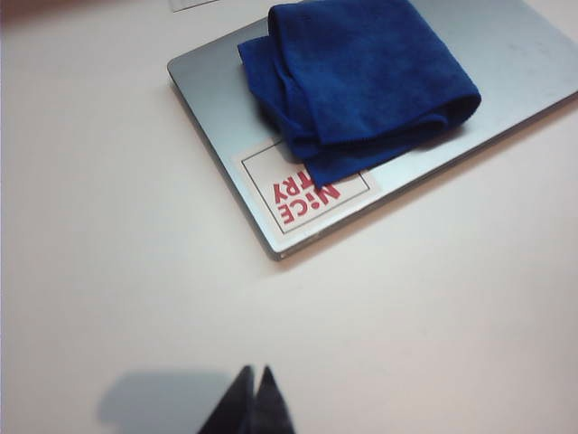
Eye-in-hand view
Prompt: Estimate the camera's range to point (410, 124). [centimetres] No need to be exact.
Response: 32 centimetres

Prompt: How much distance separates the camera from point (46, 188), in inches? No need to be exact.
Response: 14 inches

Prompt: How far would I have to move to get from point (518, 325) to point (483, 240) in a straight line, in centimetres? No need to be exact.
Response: 7 centimetres

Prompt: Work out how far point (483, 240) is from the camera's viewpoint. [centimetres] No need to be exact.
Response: 32 centimetres

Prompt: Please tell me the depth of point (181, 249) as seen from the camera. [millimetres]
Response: 331 millimetres

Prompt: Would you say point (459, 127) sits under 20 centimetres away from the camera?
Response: no

